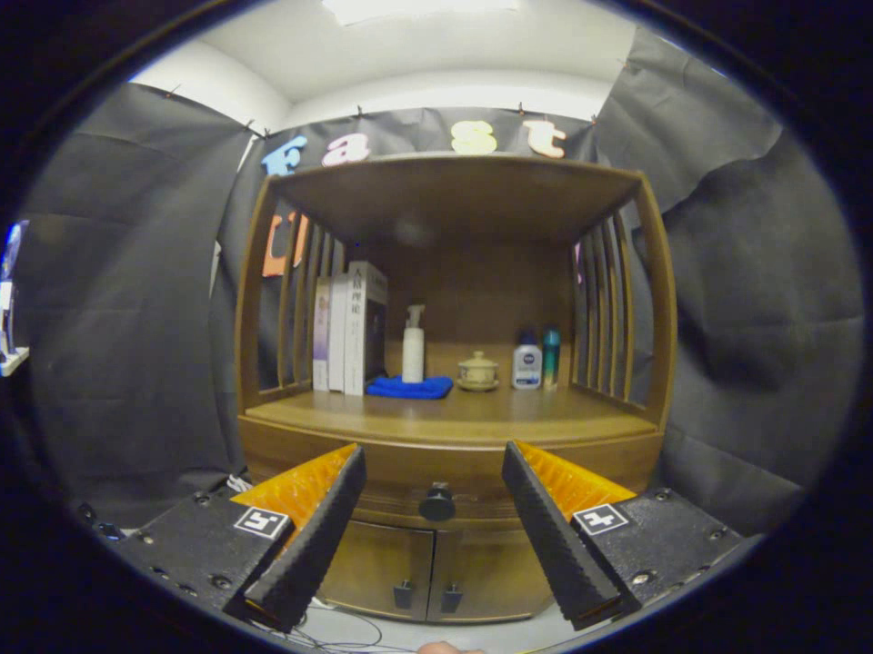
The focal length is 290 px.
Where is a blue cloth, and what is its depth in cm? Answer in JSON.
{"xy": [387, 387], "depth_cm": 53.7}
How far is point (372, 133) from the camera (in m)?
1.129
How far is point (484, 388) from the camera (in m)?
0.568
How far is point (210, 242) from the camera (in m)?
0.929
